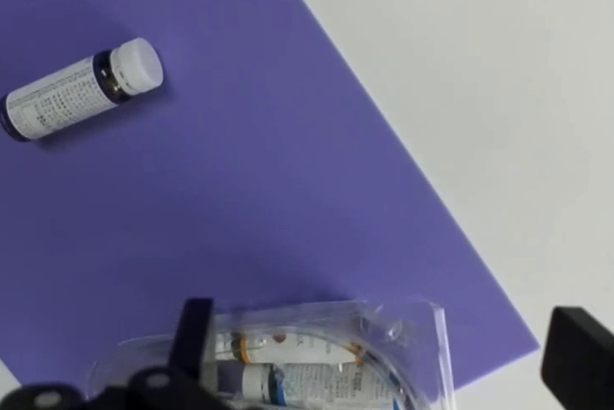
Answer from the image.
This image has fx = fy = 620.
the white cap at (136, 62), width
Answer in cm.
Roughly 2.1 cm

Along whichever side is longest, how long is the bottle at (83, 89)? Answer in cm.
Roughly 8.2 cm

